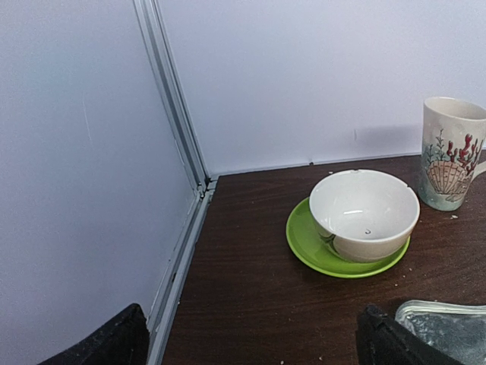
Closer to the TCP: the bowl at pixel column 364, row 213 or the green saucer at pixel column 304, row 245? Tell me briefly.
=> The green saucer is nearest.
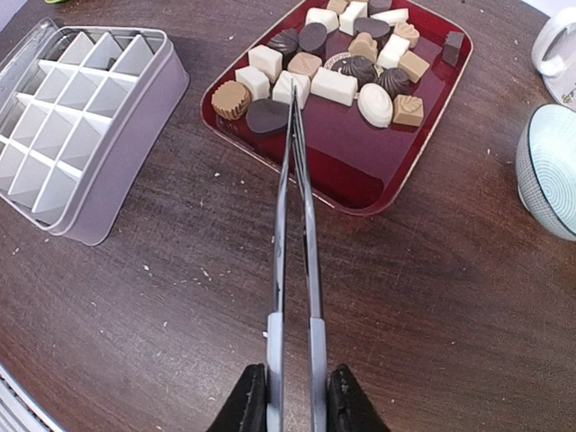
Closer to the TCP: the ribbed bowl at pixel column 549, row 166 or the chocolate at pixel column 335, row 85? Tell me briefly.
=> The chocolate is nearest.
